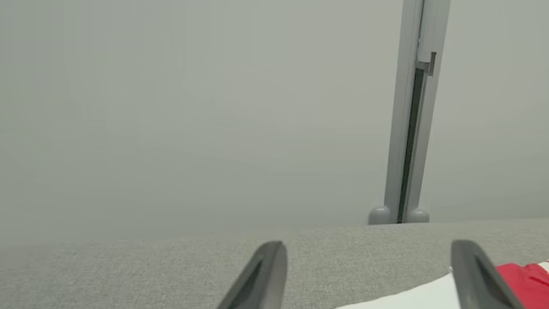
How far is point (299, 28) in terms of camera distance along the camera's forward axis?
63.4cm

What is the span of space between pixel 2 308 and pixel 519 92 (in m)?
0.70

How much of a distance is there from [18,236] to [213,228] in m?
0.30

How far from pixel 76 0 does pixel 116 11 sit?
4.7 centimetres

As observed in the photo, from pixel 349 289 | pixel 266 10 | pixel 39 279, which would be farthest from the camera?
pixel 266 10

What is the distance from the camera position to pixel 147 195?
0.72m

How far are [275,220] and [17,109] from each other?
393 millimetres

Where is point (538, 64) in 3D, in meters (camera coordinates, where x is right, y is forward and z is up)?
(0.422, 0.615, 0.153)

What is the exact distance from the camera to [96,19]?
63.8cm

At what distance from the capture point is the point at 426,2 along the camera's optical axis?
613 mm

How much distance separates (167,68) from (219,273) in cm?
40.2

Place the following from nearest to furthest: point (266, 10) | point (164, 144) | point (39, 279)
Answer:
1. point (39, 279)
2. point (266, 10)
3. point (164, 144)

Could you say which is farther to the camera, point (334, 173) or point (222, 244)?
point (334, 173)

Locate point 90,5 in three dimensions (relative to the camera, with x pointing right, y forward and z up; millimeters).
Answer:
(-229, 633, 188)

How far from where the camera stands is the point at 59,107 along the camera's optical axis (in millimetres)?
676

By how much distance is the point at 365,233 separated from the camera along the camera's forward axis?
15.52 inches

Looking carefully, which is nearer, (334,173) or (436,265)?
(436,265)

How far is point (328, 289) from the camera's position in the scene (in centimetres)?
29.2

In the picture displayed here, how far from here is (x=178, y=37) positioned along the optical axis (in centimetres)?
64.3

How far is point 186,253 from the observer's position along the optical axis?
1.206 ft

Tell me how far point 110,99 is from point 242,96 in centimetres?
18.2

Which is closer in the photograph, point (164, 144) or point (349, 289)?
point (349, 289)

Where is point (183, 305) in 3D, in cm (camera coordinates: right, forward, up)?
(-6.1, 29.1, -10.3)
